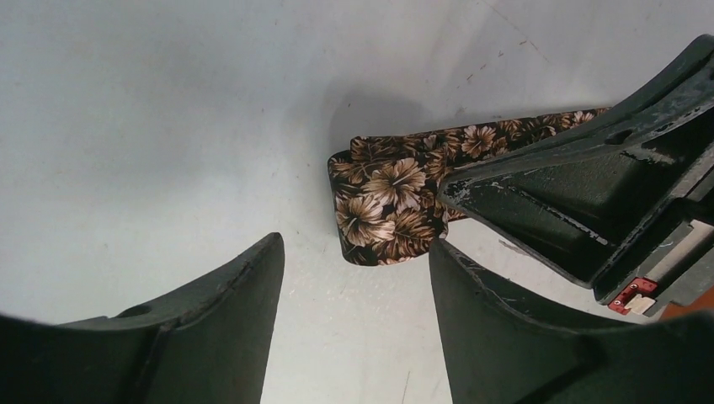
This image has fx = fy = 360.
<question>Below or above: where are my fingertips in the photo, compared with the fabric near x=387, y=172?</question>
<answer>Below.</answer>
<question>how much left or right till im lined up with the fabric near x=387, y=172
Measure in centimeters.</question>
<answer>Right by 1.5 centimeters.</answer>
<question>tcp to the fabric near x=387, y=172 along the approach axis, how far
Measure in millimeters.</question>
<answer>33 millimeters.</answer>
